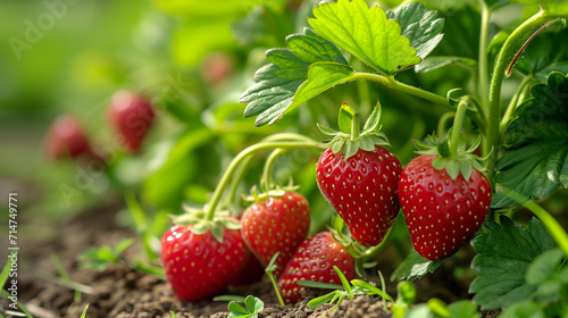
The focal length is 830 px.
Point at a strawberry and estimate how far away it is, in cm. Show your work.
Pixel: (361, 180)
Opposite edges: (345, 105), (373, 245)
Size in the image = √((373 − 345)² + (245 − 105)²) = 143 px
True size ≈ 5.1 cm
Depth = focal length × true size ÷ size in the image = 830 × 5.1 ÷ 143 = 29.6 cm
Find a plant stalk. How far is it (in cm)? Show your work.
Pixel: (500, 77)
Opposite edges: (490, 172), (540, 10)
Size in the image = √((540 − 490)² + (172 − 10)²) = 170 px
True size ≈ 6.0 cm
Depth = focal length × true size ÷ size in the image = 830 × 6.0 ÷ 170 = 29.3 cm
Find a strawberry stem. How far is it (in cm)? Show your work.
Pixel: (250, 151)
Opposite edges: (206, 206), (301, 135)
Size in the image = √((301 − 206)² + (206 − 135)²) = 119 px
True size ≈ 4.9 cm
Depth = focal length × true size ÷ size in the image = 830 × 4.9 ÷ 119 = 34.2 cm
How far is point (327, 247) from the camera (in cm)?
32.6
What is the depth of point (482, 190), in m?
0.283
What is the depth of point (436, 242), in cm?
29.0
